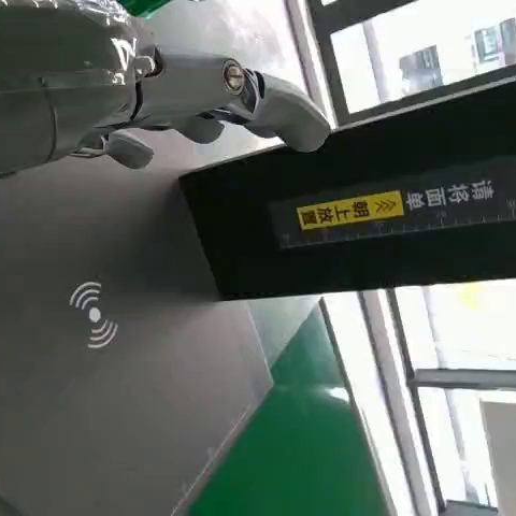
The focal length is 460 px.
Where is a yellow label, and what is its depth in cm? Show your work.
Location: (376, 206)
Edges: (299, 219), (402, 202)
Size in pixels = √((402 - 299)² + (219 - 202)²) = 104 px
Real size ≈ 8.9 cm
Depth = focal length · real size / size in pixels = 460 · 8.9 / 104 = 39.4 cm
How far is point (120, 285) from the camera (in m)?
0.394
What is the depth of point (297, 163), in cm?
40.4
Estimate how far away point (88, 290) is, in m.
0.365
